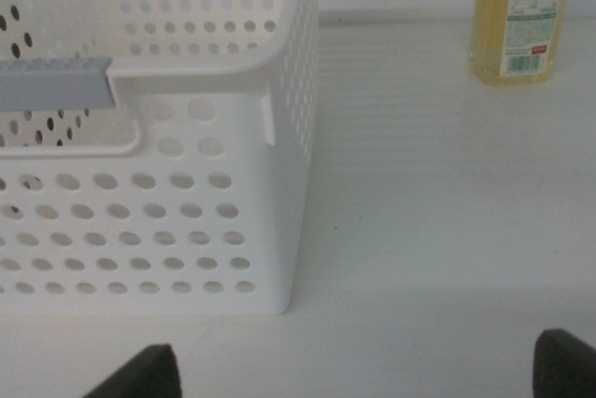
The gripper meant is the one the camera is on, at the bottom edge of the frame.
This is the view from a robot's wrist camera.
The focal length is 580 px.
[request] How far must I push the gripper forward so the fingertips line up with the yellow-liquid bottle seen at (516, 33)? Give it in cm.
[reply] around 36.9 cm
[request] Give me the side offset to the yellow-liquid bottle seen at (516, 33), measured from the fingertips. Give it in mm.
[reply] right 128 mm
